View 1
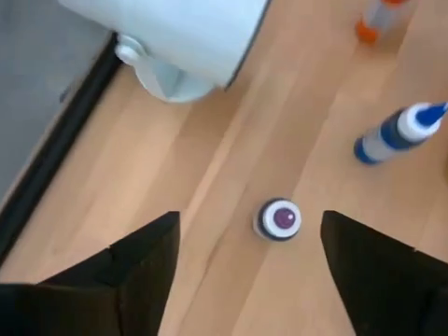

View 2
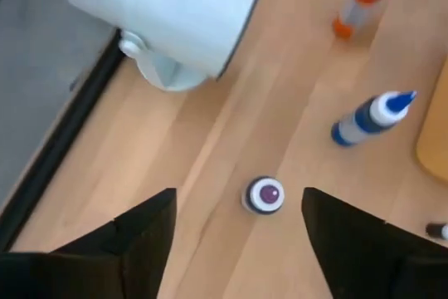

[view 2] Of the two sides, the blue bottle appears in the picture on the right.
